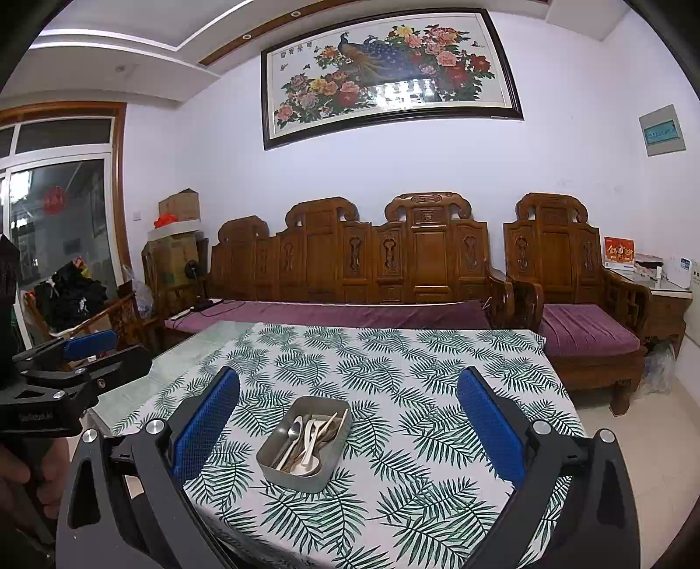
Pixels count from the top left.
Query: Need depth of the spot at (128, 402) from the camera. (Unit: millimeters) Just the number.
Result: 579
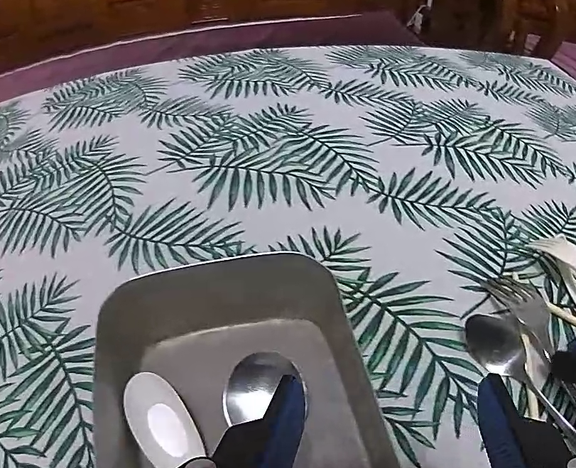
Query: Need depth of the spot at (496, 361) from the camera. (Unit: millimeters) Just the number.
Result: 229
